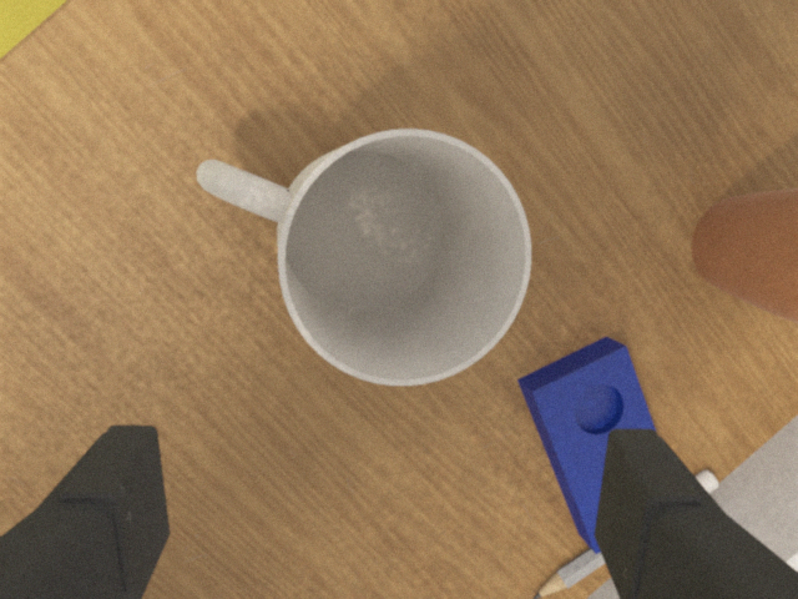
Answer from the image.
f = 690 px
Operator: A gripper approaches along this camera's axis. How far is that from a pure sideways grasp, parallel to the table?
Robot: 75°
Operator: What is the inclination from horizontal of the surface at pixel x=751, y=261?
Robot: 86°
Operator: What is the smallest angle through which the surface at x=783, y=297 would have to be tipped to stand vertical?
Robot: 2°
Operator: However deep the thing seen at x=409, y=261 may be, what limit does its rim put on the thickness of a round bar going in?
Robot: 0.071 m
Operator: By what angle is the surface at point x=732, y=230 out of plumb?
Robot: 6°
